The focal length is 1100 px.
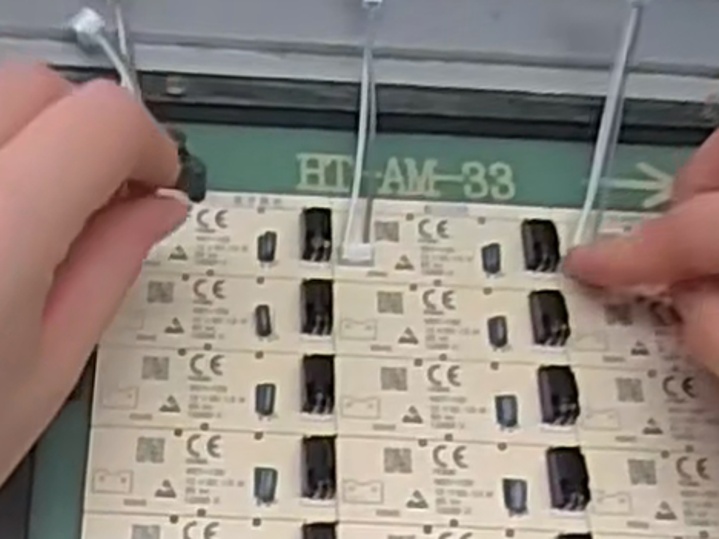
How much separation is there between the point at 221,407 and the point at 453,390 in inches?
2.51

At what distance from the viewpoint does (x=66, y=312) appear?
0.23m

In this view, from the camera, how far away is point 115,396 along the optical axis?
0.29 metres

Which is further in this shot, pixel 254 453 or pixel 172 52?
pixel 172 52

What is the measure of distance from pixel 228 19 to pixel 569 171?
0.377ft

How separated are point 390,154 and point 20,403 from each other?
0.520ft

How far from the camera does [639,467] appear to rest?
11.90 inches

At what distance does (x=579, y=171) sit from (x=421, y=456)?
10.3cm

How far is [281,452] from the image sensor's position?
11.27 inches

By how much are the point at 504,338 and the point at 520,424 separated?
1.03 inches

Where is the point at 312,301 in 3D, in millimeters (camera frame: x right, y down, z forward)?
(-14, 10, 311)

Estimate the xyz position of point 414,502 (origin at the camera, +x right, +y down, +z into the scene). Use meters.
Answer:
(0.013, 0.061, 0.286)

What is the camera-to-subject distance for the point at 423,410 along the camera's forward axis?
301mm

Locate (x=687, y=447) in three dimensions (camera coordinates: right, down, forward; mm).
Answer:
(86, 49, 308)

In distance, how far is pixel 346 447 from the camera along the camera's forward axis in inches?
11.42

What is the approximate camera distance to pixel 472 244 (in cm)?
33.2

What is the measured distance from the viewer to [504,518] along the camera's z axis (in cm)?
28.8

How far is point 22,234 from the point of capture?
201 millimetres

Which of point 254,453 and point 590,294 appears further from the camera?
point 590,294

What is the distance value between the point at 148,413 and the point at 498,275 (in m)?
0.11
